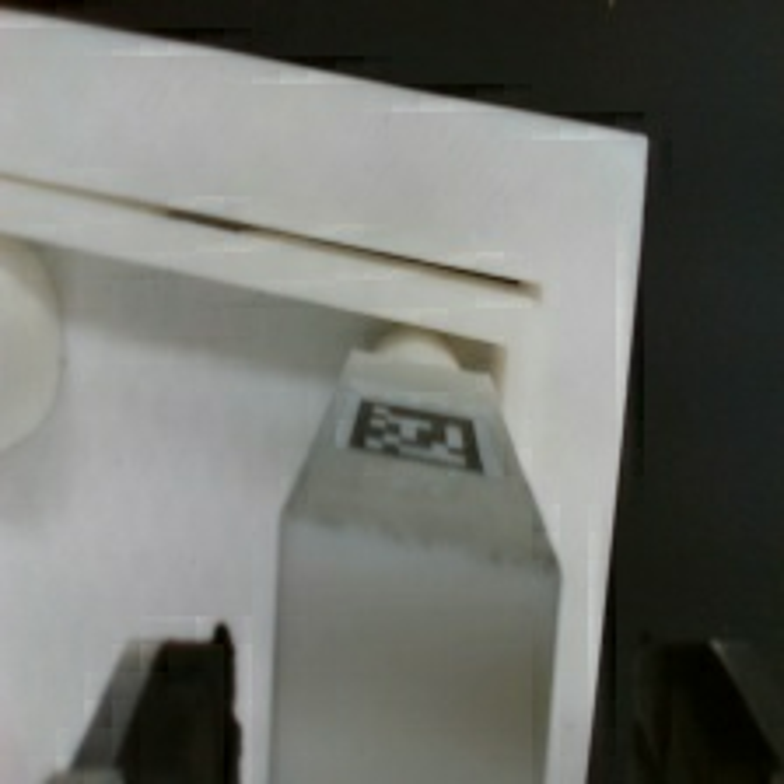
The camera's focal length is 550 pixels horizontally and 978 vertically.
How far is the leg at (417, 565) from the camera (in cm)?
6.2
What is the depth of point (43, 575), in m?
0.158
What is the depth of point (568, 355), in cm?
12.2
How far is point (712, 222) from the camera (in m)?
0.147
